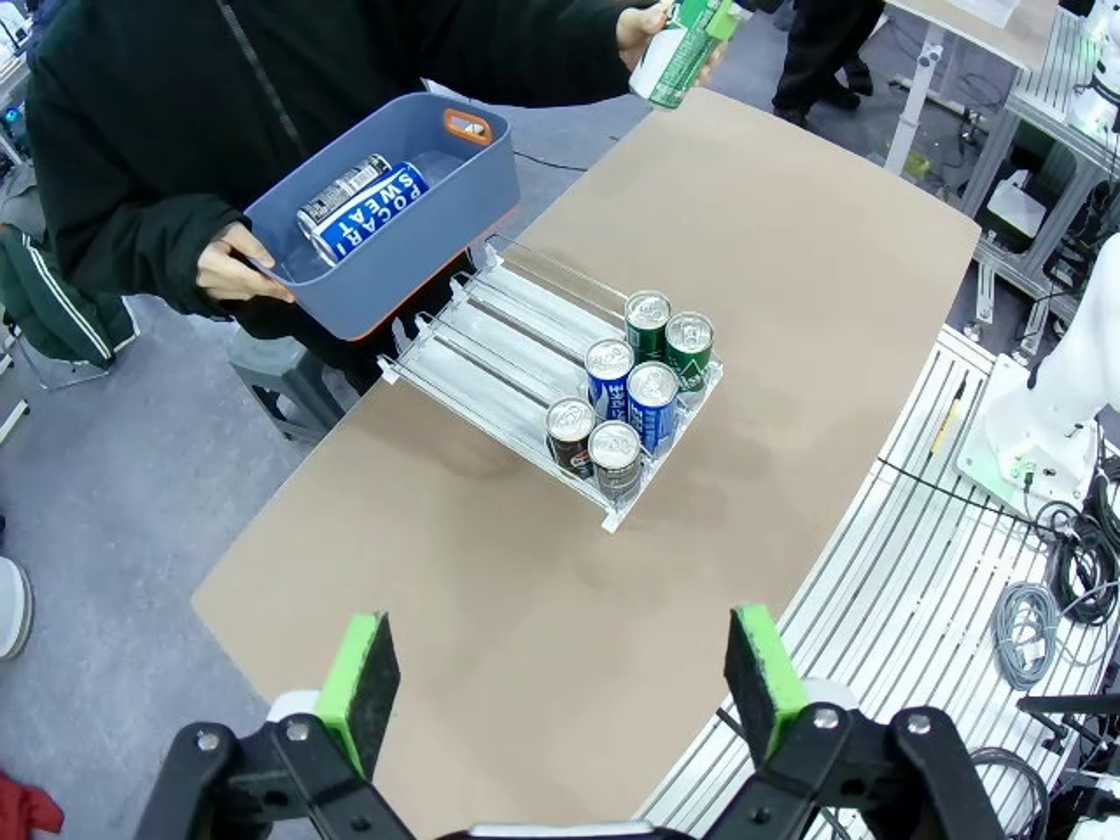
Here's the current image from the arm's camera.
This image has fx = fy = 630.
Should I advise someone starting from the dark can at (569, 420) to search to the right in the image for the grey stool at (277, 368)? no
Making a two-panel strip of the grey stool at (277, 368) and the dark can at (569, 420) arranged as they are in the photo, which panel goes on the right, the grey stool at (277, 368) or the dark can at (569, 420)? the dark can
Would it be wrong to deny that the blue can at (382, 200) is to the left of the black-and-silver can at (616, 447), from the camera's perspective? yes
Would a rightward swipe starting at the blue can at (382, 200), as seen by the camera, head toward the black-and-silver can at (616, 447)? yes
